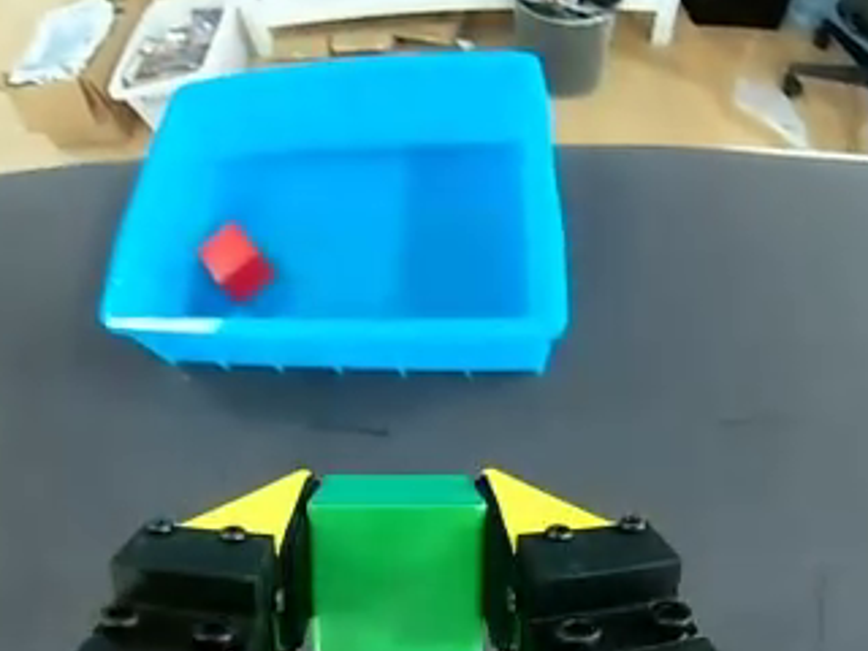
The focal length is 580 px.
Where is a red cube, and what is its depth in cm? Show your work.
Location: (234, 261)
Endpoints: (211, 234), (259, 293)
Size in the image = √((259 - 211)² + (293 - 234)²) = 76 px
True size ≈ 4.4 cm
Distance from the camera = focal length × true size / size in the image = 580 × 4.4 / 76 = 33.6 cm
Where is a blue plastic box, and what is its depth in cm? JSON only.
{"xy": [332, 334], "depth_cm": 24.3}
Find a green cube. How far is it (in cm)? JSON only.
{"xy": [394, 570], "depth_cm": 9.1}
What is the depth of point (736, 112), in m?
1.249
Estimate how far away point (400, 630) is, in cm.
8.8
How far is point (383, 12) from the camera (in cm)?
138.0
